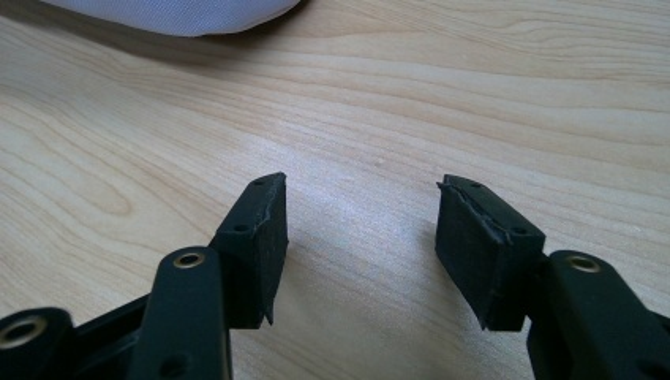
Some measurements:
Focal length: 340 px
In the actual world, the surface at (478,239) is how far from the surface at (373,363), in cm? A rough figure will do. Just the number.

5

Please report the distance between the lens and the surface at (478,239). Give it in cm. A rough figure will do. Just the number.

7

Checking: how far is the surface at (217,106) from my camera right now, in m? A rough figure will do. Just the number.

0.15

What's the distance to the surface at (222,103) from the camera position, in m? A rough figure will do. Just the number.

0.15

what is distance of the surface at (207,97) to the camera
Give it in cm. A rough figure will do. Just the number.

15

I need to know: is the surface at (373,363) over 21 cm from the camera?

no

